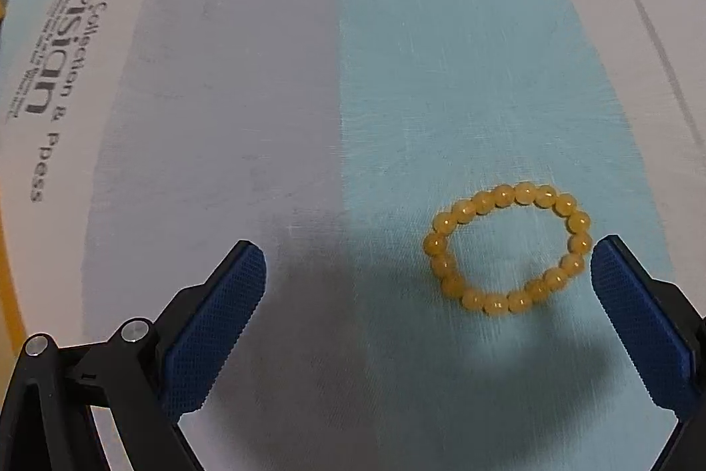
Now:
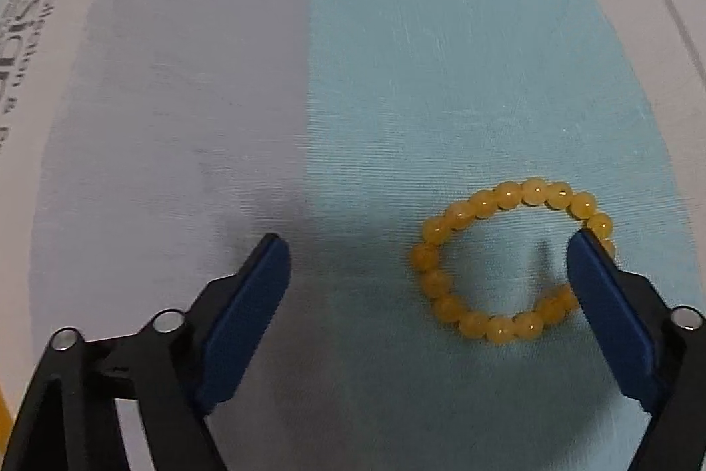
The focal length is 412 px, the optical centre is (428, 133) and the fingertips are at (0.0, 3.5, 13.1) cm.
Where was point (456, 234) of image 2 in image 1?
[461, 226]
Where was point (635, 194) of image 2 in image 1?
[611, 197]
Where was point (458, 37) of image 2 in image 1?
[463, 62]
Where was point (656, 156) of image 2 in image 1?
[631, 164]
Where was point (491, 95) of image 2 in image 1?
[489, 112]
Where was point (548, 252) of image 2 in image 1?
[536, 243]
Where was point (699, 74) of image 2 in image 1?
[674, 89]
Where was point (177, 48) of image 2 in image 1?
[220, 68]
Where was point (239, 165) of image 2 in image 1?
[280, 168]
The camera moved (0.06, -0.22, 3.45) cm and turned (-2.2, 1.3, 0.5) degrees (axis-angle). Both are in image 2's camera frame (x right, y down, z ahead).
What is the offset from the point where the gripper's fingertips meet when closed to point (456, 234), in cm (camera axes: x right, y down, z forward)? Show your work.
Match in image 1: (461, 226)
Lens distortion: small
Corrected for the turn = (461, 226) rotated by (2.2, -1.3, -0.5) degrees = (452, 209)
Disparity in y = 209 - 234 = -25 px
Pixels from centre = 209 - 133 = 76 px
Depth = (focal length * move down - pixels from centre * move ahead) / disparity = (412 * (-0.22) - 76 * 3.45) / (-25) = (-90.64 - 262.2) / (-25) = -352.84 / (-25) = 14.1 cm
Right of the camera = (x - centre x) * depth / focal length = (456 - 428) * 14.1 / 412 = 1.0 cm
Down from the camera = (y - centre y) * depth / focal length = (234 - 133) * 14.1 / 412 = 3.5 cm
Offset = (right, down, depth) - fingertips = (1.0, 3.5, 14.1) - (0.0, 3.5, 13.1) = (1.0, 0.0, 1.0) cm
Would closing now pinch that exact spot? maybe
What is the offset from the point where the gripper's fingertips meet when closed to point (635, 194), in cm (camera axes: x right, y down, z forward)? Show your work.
Match in image 1: (611, 197)
Lens distortion: too large to triangulate
Depth: about 14.8 cm
Right of the camera: about 8.2 cm
Down from the camera: about 2.4 cm
Offset = (right, down, depth) - fingertips = (8.2, 2.4, 14.8) - (0.0, 3.5, 13.1) = (8.2, -1.1, 1.7) cm
Would closing now pinch that exact spot? no
